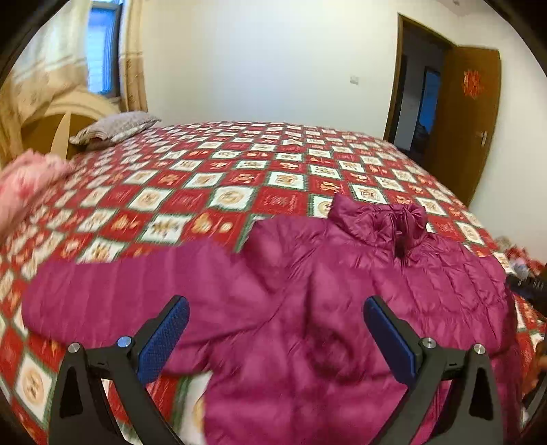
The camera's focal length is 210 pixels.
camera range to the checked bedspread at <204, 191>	39.0 cm
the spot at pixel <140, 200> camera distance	36.2 cm
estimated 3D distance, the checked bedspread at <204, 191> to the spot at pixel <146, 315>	27.8 cm
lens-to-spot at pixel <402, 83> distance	234.9 cm
